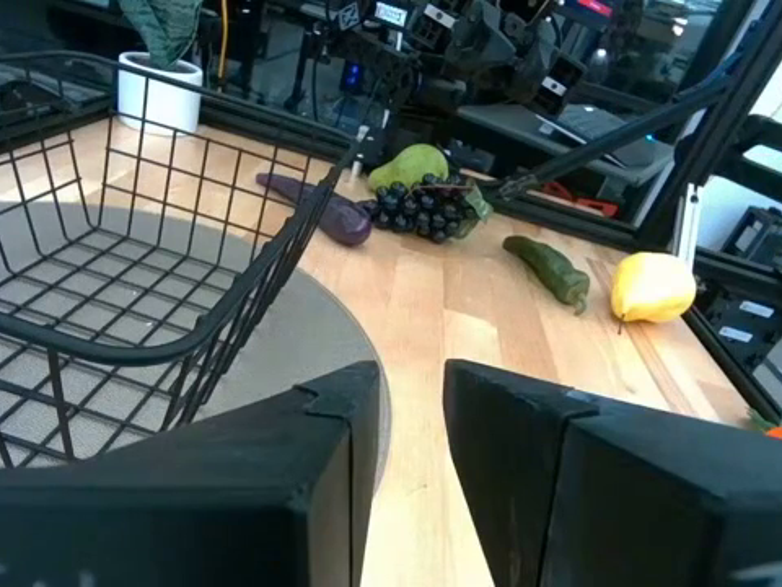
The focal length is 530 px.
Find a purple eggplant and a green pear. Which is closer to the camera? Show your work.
Purple eggplant: at (346, 222), depth ≈ 53.5 cm
Green pear: at (417, 162), depth ≈ 64.6 cm
Comparison: 53.5 < 64.6
Closer: purple eggplant
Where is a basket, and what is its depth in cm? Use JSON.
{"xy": [70, 247], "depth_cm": 40.1}
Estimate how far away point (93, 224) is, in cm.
43.7
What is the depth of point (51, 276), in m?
0.37
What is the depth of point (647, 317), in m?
0.57
